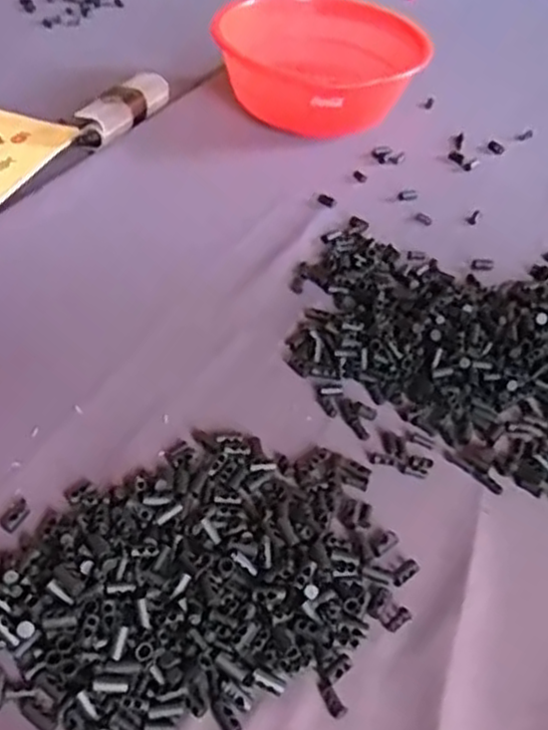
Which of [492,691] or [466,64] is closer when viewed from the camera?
[492,691]

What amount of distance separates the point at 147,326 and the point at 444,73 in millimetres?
666

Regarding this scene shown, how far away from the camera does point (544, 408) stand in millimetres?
566

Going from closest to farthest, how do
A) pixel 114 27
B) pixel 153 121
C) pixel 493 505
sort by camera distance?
pixel 493 505, pixel 153 121, pixel 114 27

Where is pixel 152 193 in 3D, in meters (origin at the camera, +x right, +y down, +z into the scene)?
(-0.121, -0.169, 0.713)

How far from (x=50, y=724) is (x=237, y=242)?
451 millimetres

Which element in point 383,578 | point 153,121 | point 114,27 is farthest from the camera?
point 114,27

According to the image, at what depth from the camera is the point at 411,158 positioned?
831mm

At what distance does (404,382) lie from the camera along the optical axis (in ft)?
1.831

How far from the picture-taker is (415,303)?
616 mm

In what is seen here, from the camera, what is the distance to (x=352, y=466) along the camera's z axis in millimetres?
495

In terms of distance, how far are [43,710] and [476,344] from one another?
0.410 metres

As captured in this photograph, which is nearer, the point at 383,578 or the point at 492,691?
the point at 492,691

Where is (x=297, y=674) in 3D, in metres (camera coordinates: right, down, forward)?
(0.013, 0.169, 0.382)

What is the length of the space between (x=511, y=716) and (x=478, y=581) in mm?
80

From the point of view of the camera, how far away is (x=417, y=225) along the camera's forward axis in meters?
0.736

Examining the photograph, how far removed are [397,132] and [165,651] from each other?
2.261 feet

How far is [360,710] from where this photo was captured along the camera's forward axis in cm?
37.6

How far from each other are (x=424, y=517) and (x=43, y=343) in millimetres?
306

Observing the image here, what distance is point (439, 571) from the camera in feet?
1.463

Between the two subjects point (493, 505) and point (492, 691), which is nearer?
point (492, 691)

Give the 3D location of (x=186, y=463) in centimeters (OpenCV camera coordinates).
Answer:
(-5.9, 6.6, 47.2)

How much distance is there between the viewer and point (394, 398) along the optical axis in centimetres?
54.9
